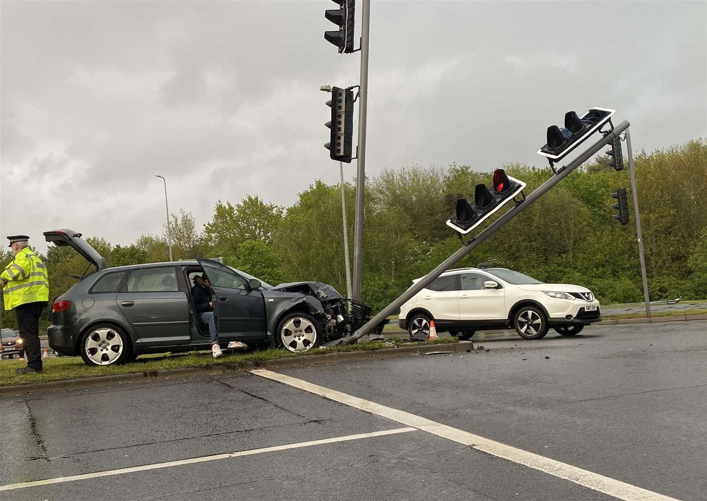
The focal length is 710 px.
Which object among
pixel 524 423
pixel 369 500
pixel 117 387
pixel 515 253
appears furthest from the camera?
pixel 515 253

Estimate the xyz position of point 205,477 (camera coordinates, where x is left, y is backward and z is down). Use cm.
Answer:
(101, -487, 156)

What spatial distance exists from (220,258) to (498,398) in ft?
20.8

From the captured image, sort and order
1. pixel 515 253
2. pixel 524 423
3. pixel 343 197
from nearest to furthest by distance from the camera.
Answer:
pixel 524 423, pixel 343 197, pixel 515 253

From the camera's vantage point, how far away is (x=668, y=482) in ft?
14.5

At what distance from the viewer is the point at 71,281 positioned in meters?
77.5

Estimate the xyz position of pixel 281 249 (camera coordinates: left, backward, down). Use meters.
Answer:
(5.83, -57.78, -0.09)

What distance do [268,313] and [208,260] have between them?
50.7 inches

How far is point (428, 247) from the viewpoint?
59.9m

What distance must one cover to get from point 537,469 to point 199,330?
24.7 feet

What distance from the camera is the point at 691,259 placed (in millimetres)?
40531

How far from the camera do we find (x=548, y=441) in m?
5.46

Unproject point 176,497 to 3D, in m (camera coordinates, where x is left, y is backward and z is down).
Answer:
(1.11, -4.45, 1.55)

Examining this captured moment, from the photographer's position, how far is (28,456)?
227 inches

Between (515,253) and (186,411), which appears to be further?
(515,253)

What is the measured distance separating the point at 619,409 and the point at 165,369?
6.25 m

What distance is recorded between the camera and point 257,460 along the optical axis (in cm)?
524

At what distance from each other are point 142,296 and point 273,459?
6675 mm

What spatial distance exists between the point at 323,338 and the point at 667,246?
38.3 meters

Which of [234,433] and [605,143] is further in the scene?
[605,143]

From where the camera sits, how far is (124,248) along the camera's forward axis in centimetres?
7650

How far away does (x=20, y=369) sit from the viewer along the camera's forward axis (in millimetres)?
10586

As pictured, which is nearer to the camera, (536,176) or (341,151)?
(341,151)
